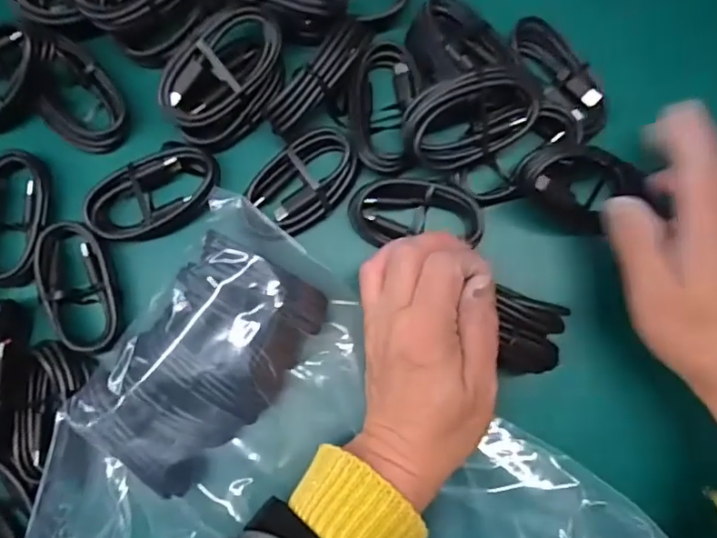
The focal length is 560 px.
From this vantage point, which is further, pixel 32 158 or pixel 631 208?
pixel 32 158

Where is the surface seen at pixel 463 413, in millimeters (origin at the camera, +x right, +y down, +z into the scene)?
(47, 65, 253)

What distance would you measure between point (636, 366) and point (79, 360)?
317mm

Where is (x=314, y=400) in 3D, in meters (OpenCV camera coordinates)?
(-0.024, 0.073, 0.315)

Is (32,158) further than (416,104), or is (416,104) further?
(32,158)

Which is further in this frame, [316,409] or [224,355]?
[316,409]

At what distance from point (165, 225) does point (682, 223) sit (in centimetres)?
26.4

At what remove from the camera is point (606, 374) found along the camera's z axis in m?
0.338

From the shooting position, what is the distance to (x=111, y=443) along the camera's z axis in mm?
273

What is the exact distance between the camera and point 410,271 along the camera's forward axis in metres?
0.267

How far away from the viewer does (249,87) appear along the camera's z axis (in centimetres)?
30.0

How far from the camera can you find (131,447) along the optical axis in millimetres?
274

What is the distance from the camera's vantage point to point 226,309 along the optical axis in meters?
0.278

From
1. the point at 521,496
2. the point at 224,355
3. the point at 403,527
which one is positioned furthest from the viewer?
the point at 521,496

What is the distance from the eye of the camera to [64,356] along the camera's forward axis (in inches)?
11.94

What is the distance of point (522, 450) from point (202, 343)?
0.582 feet

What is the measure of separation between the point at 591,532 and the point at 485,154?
0.652 ft

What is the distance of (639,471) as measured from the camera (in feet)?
1.040

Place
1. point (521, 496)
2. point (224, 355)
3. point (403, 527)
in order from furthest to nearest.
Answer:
point (521, 496), point (224, 355), point (403, 527)

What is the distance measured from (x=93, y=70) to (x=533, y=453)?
321mm

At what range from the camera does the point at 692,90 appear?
38.9cm

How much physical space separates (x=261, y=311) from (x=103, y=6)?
19.1 centimetres

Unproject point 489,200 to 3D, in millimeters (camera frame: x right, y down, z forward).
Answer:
(72, -38, 308)
